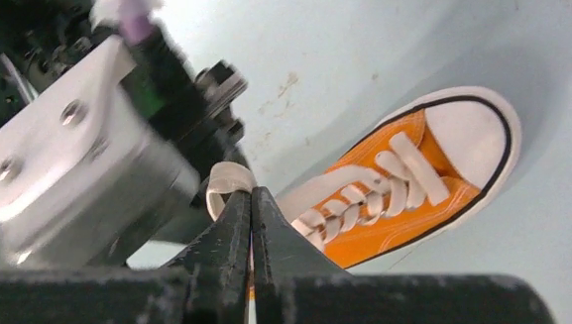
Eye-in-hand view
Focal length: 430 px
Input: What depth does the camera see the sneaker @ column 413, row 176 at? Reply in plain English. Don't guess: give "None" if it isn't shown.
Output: 0.285 m or so.
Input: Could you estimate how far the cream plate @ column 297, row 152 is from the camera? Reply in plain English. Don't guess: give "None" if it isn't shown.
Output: None
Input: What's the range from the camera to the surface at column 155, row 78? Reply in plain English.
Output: About 0.096 m from the camera.
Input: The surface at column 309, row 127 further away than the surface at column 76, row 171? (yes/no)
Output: Yes
